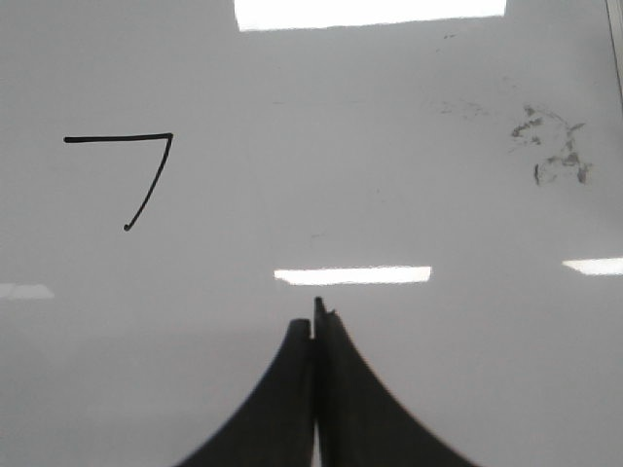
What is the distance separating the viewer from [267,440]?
6.7cm

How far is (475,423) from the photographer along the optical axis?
313mm

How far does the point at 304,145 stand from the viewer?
0.343 m

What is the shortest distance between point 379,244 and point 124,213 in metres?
0.179

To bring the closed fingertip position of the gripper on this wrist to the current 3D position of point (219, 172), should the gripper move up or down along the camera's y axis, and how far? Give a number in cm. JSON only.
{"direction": "up", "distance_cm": 6.7}

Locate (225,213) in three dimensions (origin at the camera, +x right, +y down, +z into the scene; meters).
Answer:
(-0.059, -0.006, 0.336)

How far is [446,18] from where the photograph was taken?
0.354 metres

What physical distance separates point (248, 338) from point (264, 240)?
0.067m

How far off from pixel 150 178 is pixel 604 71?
0.333 metres

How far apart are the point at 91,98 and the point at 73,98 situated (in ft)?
0.044

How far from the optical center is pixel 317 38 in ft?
1.161

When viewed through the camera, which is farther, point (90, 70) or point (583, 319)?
point (90, 70)

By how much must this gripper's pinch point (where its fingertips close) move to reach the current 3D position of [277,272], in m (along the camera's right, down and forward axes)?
(-0.024, 0.003, 0.213)

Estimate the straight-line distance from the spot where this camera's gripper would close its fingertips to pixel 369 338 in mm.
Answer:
214

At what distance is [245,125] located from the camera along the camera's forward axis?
34.6 cm

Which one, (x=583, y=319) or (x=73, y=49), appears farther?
(x=73, y=49)

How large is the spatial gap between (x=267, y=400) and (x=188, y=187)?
0.278 m

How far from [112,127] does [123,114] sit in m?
0.012

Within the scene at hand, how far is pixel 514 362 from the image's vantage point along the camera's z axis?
1.043 feet

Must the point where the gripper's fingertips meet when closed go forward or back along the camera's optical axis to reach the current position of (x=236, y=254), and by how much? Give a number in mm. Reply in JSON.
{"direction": "forward", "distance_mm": 215}

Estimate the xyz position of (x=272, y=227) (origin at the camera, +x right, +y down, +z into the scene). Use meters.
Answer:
(-0.026, 0.003, 0.334)

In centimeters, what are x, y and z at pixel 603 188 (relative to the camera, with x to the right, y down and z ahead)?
(20.3, -2.4, 33.3)

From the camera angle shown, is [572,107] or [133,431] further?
[572,107]

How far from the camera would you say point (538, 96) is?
344 mm

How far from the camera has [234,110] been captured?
347 millimetres
